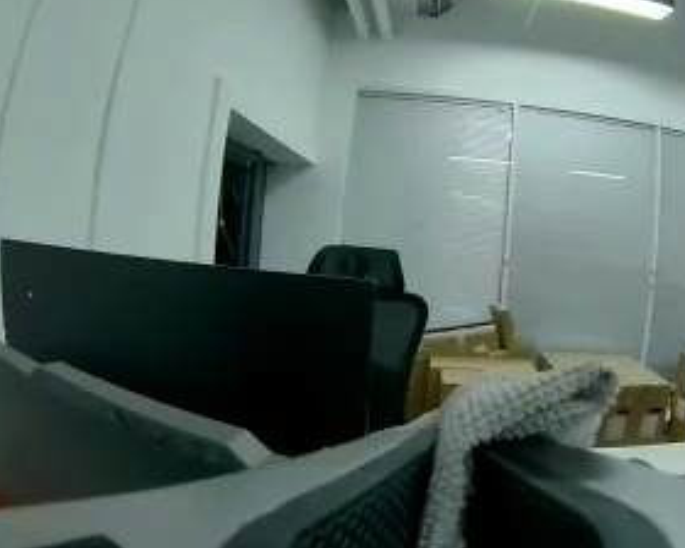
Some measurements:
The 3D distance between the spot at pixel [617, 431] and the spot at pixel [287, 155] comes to 2.7 m.
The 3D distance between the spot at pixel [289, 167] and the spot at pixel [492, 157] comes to 1.5 m.
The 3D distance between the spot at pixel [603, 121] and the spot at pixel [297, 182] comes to 2.4 m.
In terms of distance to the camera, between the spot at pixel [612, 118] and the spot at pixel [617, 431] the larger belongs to the spot at pixel [612, 118].
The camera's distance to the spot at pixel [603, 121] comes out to 2.2 m.
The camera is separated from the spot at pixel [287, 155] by 2.5 m.
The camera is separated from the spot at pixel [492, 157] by 2.4 m.
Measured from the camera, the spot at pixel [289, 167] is 2.8 m away.
